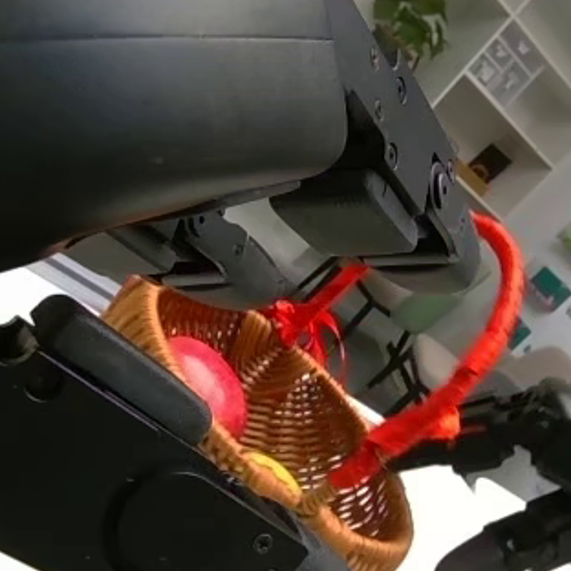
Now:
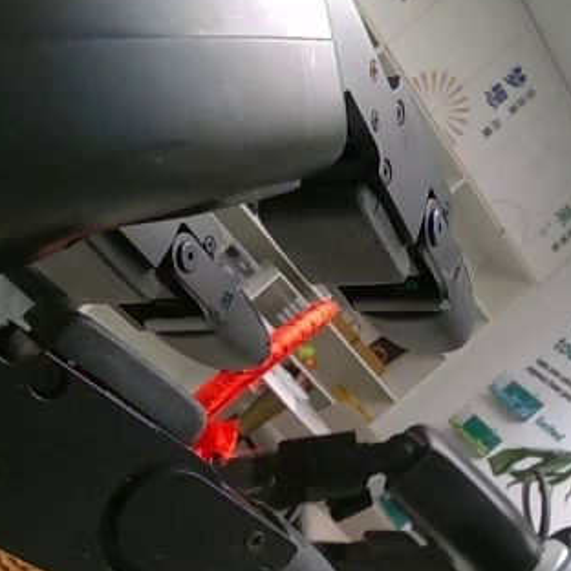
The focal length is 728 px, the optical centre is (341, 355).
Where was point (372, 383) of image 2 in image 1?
[475, 203]
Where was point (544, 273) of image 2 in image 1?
out of view
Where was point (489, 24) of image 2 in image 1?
out of view
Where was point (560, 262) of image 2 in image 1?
out of view
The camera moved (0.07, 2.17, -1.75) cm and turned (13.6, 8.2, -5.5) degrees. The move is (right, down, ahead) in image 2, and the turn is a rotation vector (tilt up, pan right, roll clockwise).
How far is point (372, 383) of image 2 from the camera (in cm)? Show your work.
Match in image 1: (475, 203)
Lens distortion: small
With the camera's turn undone = (475, 203) rotated by (-13.6, -8.2, 5.5) degrees = (373, 387)
Disparity in y = 387 - 383 = 4 px, too small to triangulate
Depth by eye ~ 419.8 cm
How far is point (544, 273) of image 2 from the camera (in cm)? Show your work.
Match in image 1: out of view, so can't triangulate
Depth by eye ~ 403.9 cm
